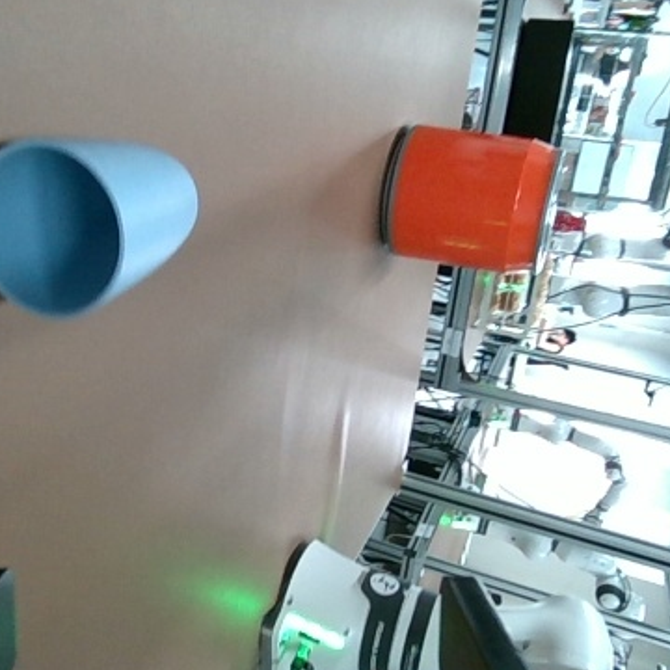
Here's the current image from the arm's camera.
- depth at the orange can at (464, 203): 89.8 cm
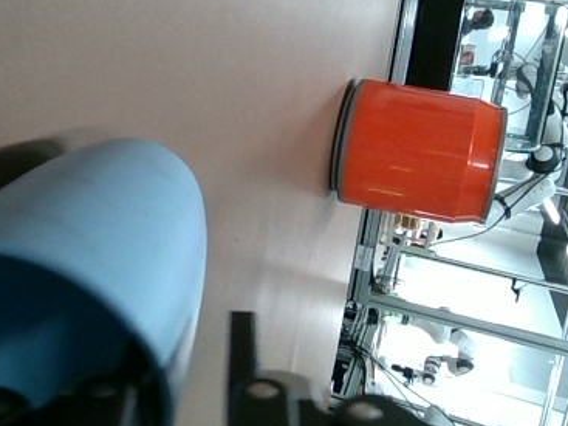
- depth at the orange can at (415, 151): 75.8 cm
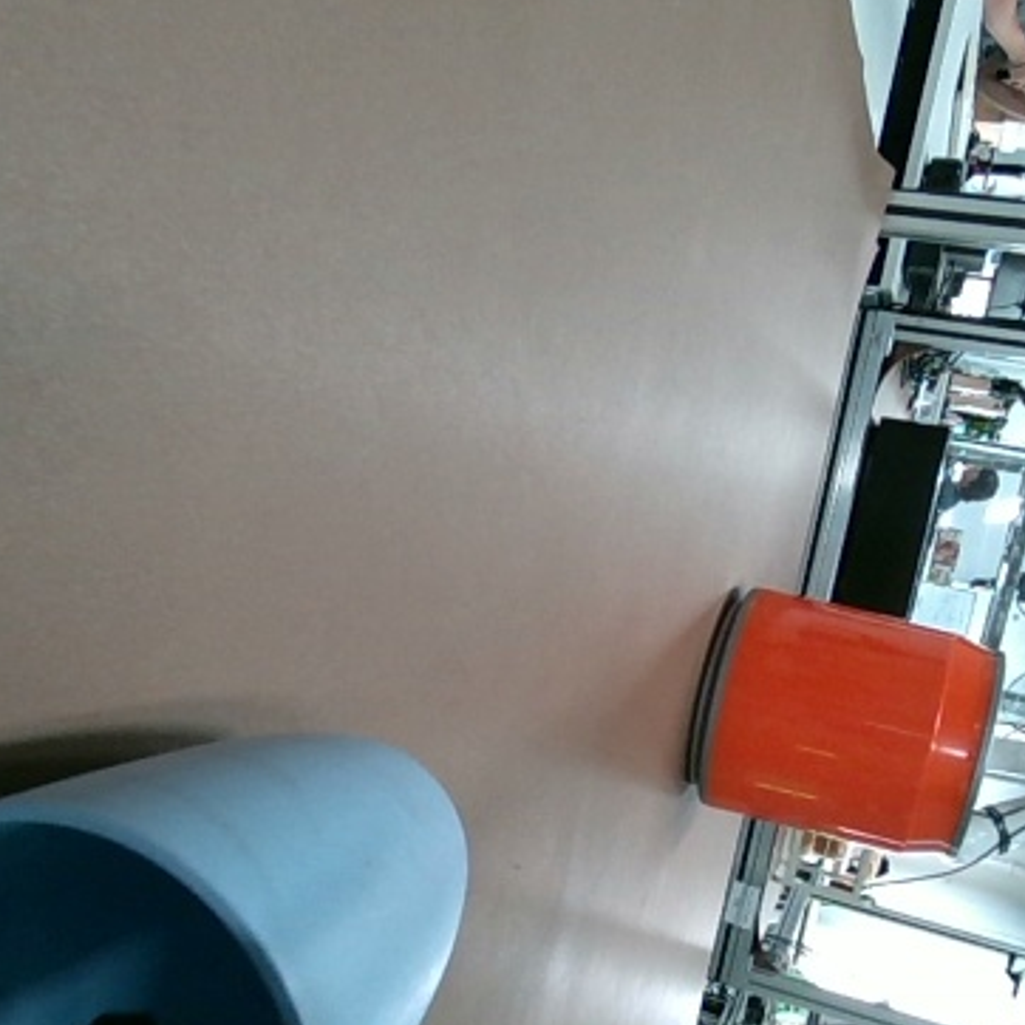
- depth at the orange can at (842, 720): 78.2 cm
